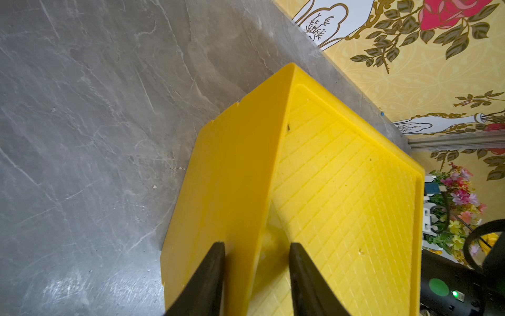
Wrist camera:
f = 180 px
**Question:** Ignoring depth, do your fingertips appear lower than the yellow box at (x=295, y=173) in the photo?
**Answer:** Yes

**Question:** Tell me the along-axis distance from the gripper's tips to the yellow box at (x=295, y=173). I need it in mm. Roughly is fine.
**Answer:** 22 millimetres

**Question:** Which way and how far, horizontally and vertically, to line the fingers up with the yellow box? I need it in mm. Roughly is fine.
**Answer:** Right by 24 millimetres, then up by 33 millimetres

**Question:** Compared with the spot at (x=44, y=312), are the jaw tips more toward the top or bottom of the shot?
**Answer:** Top

